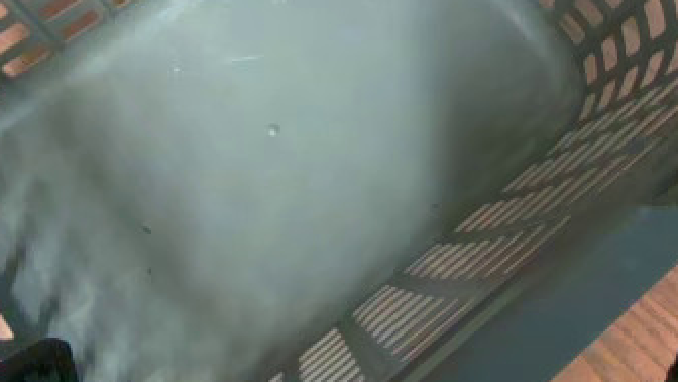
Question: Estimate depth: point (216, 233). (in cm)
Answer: About 39.4cm

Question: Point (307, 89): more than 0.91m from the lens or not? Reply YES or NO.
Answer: NO

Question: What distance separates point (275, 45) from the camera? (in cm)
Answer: About 41.0cm

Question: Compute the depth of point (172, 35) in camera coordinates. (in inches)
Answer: About 16.2in

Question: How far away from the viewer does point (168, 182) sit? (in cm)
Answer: About 39.8cm

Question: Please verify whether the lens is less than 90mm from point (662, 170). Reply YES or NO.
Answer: NO

